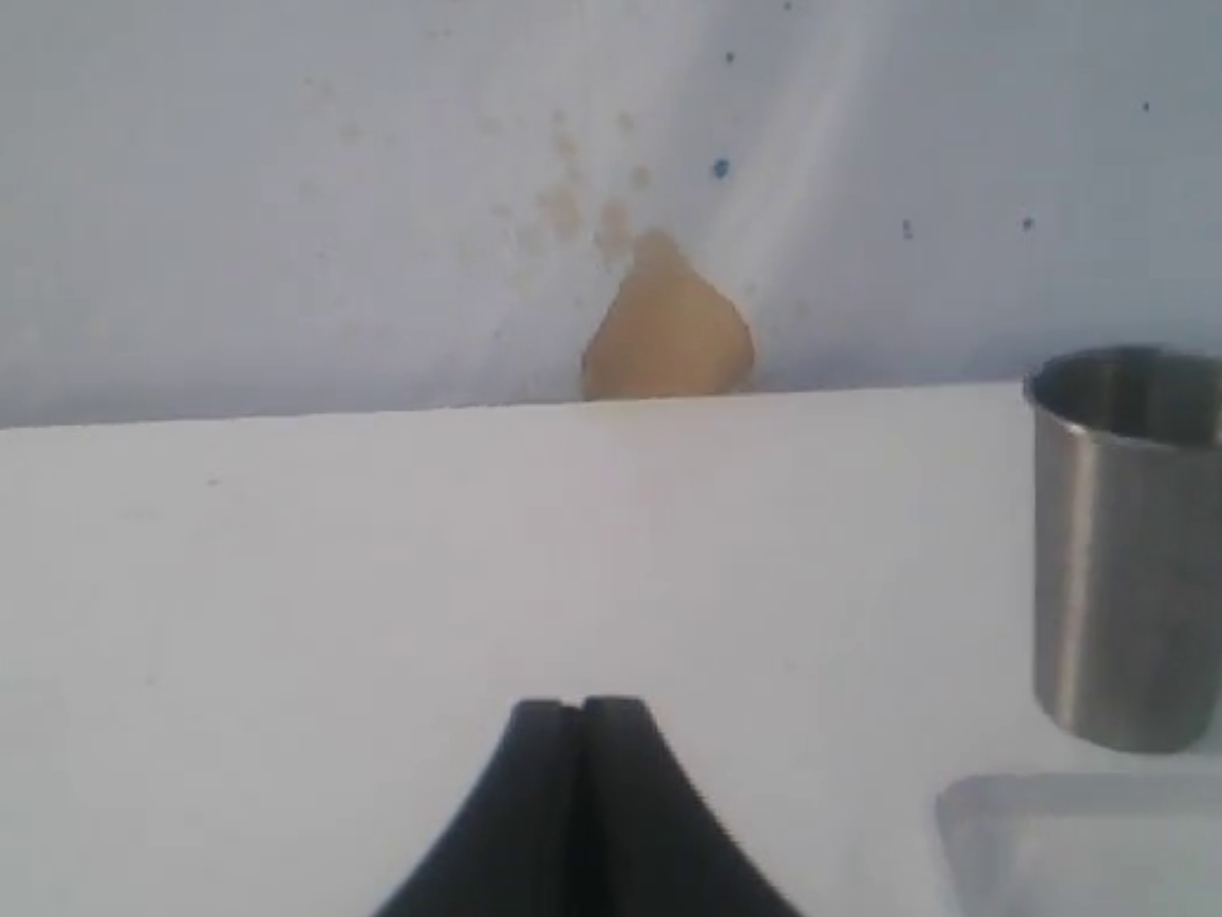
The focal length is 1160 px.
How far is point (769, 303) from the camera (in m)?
0.75
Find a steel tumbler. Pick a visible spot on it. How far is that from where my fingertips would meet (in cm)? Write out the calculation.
Where the fingertips would meet: at (576, 764), depth ≈ 12.0 cm
Steel tumbler: at (1159, 549), depth ≈ 37.5 cm
Ahead = object depth - fingertip depth = 37.5 - 12.0 = 25.5 cm
Right of the fingertips ≈ 19.0 cm
Down from the fingertips ≈ -0.2 cm
Distance = √(ahead² + right² + down²) = √(25.5² + 19.0² + (-0.2)²) = 31.8 cm
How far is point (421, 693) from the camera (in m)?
0.47
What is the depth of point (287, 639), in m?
0.51
